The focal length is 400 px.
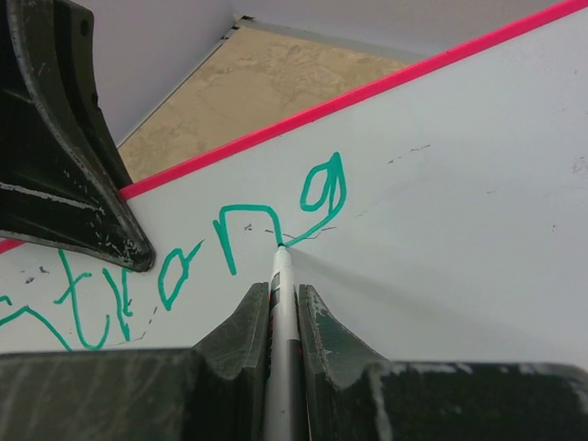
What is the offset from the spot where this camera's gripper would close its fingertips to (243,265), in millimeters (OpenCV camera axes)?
(-20, -9, 30)

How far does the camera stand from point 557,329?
0.15 metres

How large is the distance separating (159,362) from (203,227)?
0.469ft

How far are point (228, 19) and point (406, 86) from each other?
711mm

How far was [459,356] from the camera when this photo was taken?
0.16m

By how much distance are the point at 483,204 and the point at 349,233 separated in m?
0.05

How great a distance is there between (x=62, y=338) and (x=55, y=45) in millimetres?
130

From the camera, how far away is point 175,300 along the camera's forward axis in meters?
0.18

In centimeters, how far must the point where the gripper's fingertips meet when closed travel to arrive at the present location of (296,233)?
3.4

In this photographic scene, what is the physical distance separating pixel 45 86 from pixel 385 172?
0.446 ft

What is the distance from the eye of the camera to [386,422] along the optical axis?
3.2 cm

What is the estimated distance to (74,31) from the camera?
16.6cm

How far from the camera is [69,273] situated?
18.0cm

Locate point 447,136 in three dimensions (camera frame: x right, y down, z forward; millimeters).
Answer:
(59, -32, 154)

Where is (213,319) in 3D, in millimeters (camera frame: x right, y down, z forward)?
(-37, 46, 183)

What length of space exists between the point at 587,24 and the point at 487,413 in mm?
165

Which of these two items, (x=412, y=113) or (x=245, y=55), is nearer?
(x=412, y=113)

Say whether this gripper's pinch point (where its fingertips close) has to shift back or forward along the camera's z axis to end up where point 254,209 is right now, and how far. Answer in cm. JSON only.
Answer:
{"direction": "forward", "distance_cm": 2.4}

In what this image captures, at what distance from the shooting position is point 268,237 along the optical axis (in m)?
0.17

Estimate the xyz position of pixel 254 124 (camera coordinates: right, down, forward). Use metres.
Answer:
(-0.055, -0.134, 0.559)

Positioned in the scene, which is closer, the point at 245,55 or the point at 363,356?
the point at 363,356

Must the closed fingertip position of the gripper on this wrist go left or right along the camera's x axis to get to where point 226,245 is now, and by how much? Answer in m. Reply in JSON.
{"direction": "left", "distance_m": 0.027}

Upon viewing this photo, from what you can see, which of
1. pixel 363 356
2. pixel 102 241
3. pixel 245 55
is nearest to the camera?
pixel 363 356

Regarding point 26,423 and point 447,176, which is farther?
point 447,176

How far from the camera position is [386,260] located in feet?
0.55

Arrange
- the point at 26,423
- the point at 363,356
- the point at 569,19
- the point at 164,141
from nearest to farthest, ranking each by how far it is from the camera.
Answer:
the point at 26,423
the point at 363,356
the point at 569,19
the point at 164,141

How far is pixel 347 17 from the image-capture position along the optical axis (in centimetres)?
57.9
